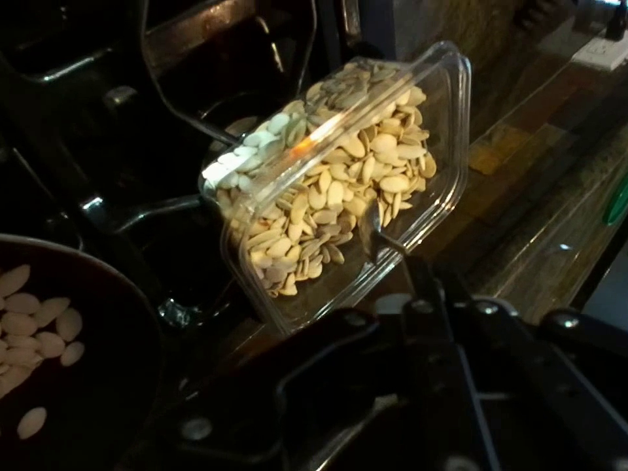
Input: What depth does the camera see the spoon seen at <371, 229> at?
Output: 334 mm.
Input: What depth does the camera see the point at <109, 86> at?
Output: 248 mm.
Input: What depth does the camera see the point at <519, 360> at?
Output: 95 mm.
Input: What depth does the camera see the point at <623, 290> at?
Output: 2650 mm.
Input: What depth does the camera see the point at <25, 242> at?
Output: 191 mm.
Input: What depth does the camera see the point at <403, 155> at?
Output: 325 mm.
